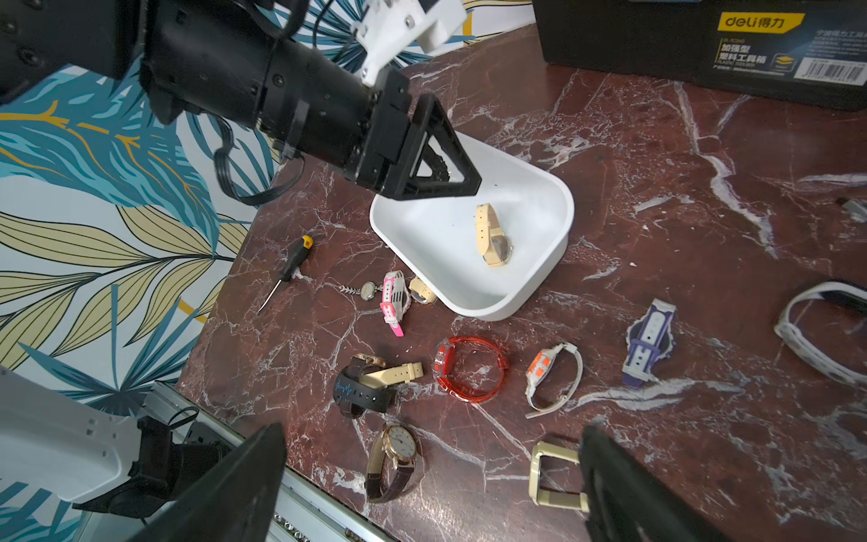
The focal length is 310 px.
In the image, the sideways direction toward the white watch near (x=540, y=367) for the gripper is right.
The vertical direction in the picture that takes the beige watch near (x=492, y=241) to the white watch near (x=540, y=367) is down.
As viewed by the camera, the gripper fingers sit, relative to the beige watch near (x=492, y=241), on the left.
